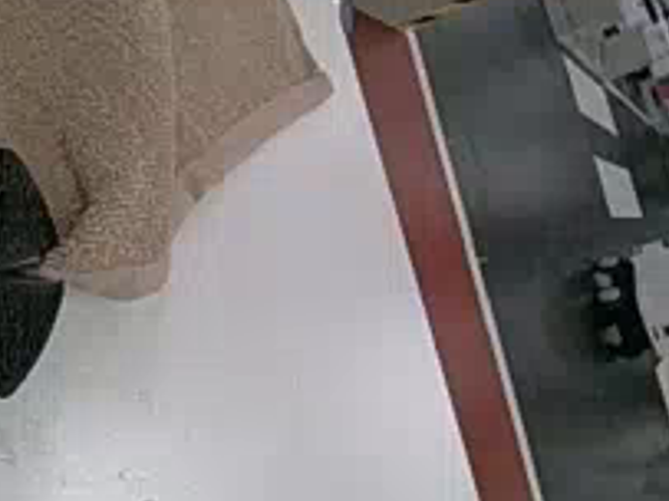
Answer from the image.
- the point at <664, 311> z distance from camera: 453.2 centimetres
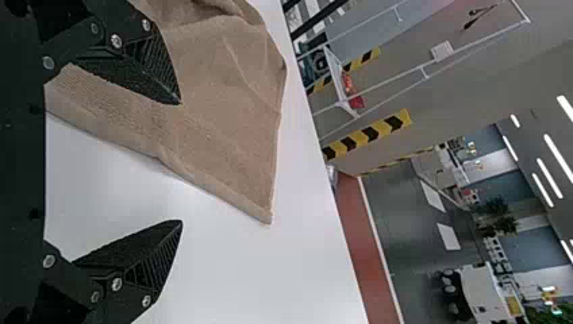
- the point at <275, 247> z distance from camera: 35.7 centimetres
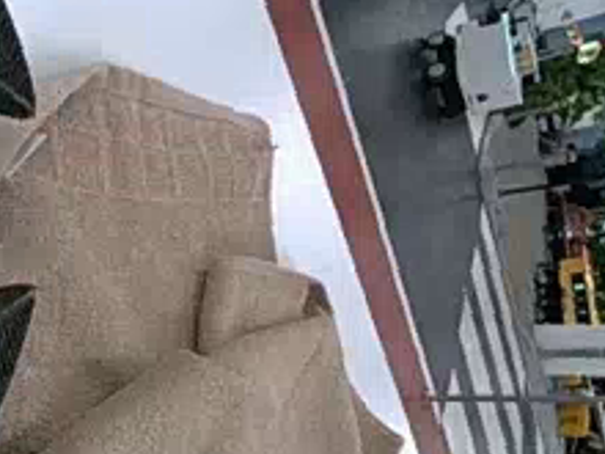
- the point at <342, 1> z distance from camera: 334.6 centimetres
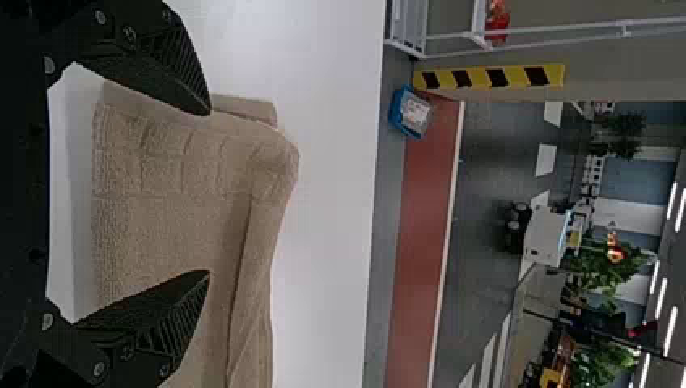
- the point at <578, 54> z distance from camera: 158.4 centimetres
